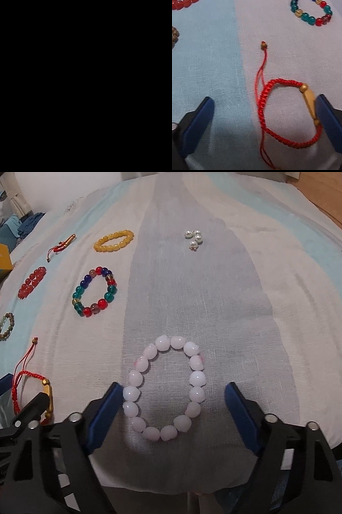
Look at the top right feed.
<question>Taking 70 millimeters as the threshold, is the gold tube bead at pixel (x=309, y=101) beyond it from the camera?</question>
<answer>yep</answer>
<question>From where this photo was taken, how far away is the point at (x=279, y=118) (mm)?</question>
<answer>It's about 110 millimeters away.</answer>
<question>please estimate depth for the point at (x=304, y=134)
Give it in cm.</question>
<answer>About 10.5 centimeters.</answer>
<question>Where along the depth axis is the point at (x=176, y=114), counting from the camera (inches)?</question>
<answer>I'd say 4.4 inches.</answer>
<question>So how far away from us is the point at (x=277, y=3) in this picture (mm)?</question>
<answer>It's about 161 millimeters away.</answer>
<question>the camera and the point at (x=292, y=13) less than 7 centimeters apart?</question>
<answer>nope</answer>
